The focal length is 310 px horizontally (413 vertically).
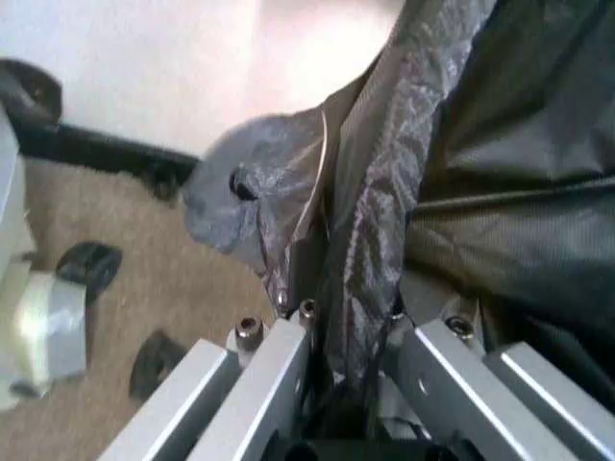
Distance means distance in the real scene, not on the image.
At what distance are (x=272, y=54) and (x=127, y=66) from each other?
6.59 inches

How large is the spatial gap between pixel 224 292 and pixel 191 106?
0.193 metres

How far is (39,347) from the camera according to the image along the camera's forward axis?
0.302m

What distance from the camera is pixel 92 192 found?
1.405 ft

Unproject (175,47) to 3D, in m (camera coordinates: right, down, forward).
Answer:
(-0.144, -0.155, 0.345)

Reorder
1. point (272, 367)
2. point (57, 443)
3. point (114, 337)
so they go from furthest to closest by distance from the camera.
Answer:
point (114, 337) > point (57, 443) > point (272, 367)

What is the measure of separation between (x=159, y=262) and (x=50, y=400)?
0.158 metres

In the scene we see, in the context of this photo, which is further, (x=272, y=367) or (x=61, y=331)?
(x=61, y=331)

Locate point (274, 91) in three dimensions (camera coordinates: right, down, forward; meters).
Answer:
(-0.038, -0.134, 0.392)

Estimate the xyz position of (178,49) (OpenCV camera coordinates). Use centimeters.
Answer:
(-14.1, -15.4, 34.7)

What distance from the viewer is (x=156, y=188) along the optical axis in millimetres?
458

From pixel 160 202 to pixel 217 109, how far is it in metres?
0.145

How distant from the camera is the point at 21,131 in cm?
38.8

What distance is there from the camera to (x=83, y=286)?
13.38 inches

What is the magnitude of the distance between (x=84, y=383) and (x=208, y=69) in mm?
297

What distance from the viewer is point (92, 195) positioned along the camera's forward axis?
427 mm

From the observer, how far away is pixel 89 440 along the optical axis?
31.8 cm

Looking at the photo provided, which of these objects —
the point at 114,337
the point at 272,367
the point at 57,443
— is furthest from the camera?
the point at 114,337

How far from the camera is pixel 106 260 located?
39.7 centimetres

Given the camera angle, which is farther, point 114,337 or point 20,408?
point 114,337

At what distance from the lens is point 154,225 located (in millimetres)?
444

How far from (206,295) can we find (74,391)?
0.529ft
